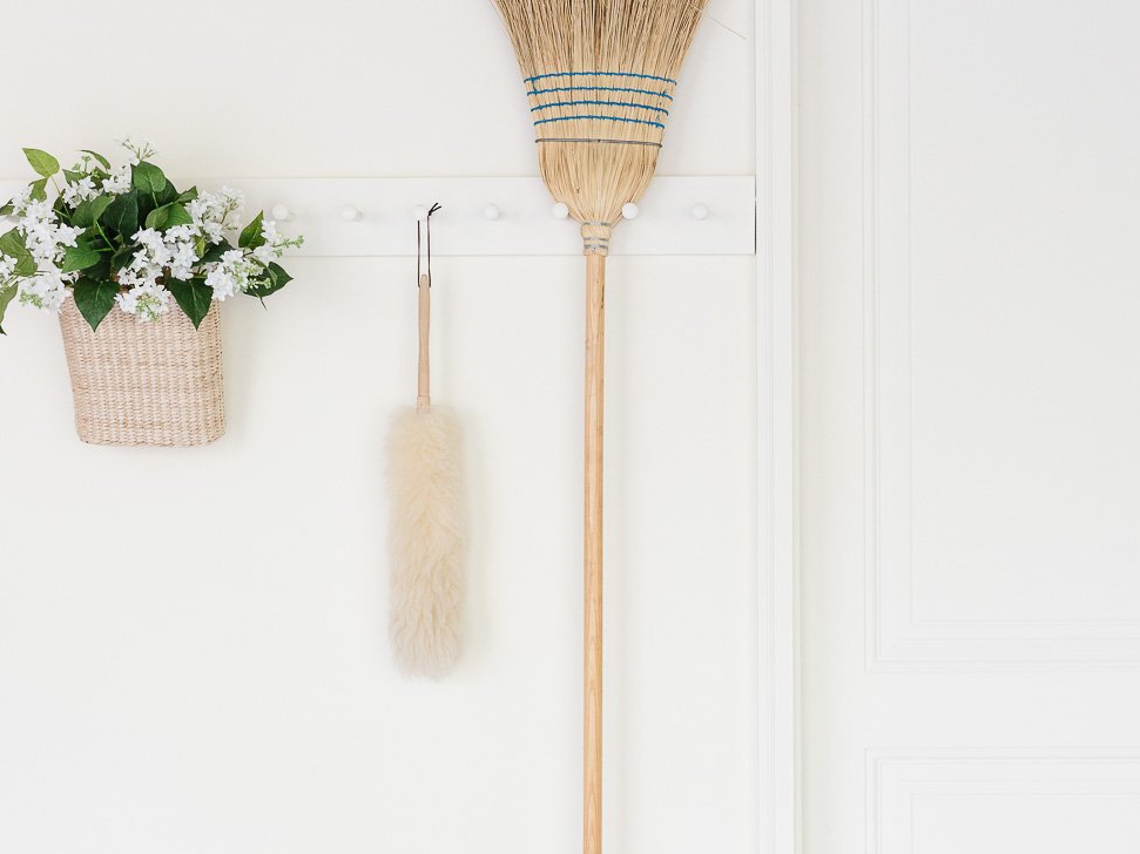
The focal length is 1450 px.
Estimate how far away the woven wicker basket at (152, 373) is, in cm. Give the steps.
Edges: (67, 370), (223, 370)
True size: about 20.5 cm
Size in the image = 223 - 67 = 156 px
Distance from the camera = focal length * true size / size in the image = 1450 * 20.5 / 156 = 190.5 cm
